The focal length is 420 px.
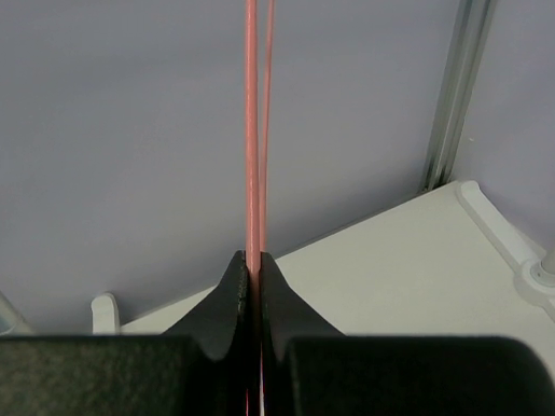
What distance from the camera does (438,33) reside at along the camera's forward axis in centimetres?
53.4

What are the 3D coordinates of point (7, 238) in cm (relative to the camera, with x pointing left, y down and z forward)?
(29.6, 3.4, 44.5)

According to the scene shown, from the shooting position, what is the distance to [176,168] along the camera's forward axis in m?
0.488

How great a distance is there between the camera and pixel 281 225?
637mm

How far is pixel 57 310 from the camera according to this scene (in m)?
0.545

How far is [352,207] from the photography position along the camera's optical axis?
0.688 m

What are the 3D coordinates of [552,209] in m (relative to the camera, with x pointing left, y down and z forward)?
(-0.353, 0.002, 0.554)

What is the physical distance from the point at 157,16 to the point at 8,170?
0.209 meters

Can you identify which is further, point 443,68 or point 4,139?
point 443,68

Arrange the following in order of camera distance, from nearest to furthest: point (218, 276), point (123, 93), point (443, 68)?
point (123, 93), point (443, 68), point (218, 276)

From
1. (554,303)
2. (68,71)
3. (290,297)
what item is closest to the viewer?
(290,297)

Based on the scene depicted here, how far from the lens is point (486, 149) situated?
61.5cm

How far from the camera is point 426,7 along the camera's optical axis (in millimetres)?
500

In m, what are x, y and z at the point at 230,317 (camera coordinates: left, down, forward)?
(0.010, 0.023, 0.088)

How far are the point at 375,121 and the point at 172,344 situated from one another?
583mm

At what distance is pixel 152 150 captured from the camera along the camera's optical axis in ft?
1.502

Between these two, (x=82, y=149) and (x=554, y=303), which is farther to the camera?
(x=554, y=303)

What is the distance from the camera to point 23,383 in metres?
0.030

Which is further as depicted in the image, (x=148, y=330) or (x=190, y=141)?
(x=148, y=330)

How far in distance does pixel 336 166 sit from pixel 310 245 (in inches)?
4.82

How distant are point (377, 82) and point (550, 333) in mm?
365

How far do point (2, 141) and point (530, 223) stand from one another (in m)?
0.651

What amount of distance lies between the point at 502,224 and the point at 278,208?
0.317 m
